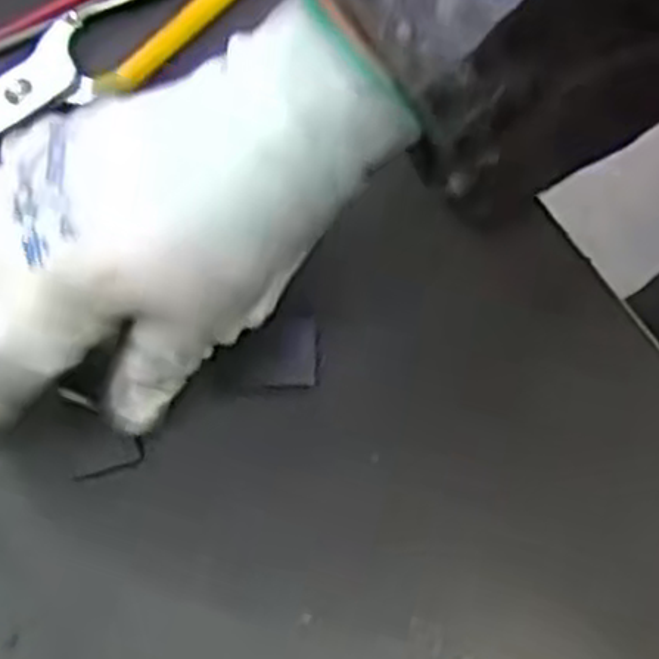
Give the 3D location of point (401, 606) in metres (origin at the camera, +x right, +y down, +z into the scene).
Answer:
(0.024, 0.092, 0.341)

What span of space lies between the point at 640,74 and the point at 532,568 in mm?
162

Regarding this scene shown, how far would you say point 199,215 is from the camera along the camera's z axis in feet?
0.95

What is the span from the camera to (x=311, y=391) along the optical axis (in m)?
0.37

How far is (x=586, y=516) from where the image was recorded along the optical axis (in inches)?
13.30

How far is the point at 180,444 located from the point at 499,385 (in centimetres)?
11.2

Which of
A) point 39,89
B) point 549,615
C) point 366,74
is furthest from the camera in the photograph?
point 39,89

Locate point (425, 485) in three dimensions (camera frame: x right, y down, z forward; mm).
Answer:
(32, 53, 351)

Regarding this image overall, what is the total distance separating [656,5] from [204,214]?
0.485 ft

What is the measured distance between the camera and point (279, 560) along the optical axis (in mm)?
354

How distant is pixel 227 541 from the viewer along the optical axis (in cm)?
35.8

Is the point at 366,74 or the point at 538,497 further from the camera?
the point at 538,497

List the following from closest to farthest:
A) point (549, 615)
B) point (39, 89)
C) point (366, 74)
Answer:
point (366, 74)
point (549, 615)
point (39, 89)

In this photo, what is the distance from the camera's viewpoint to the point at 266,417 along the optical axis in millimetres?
365

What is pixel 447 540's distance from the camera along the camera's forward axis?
34.4 cm

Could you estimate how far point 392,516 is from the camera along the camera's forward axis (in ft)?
1.15

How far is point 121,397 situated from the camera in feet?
1.12

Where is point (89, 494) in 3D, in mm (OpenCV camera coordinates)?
(-83, 58, 368)

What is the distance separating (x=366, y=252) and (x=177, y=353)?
74 mm

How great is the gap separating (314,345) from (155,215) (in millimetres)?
94

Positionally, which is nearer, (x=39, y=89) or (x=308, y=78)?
(x=308, y=78)

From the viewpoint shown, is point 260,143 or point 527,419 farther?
point 527,419

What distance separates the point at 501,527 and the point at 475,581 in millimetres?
20
